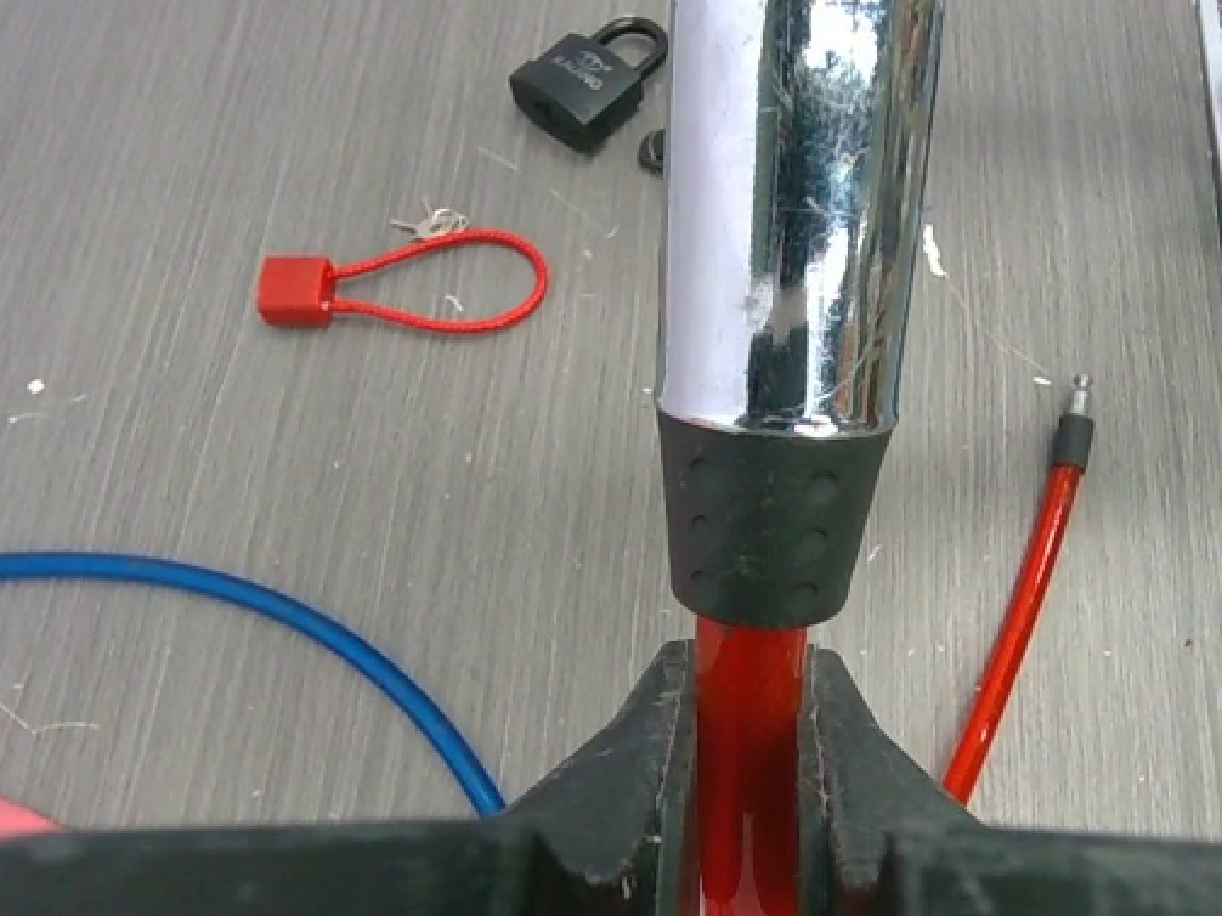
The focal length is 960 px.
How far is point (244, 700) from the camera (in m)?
0.418
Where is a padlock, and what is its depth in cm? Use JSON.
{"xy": [576, 91], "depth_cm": 49.7}
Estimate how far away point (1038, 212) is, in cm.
50.3
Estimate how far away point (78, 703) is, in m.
0.418
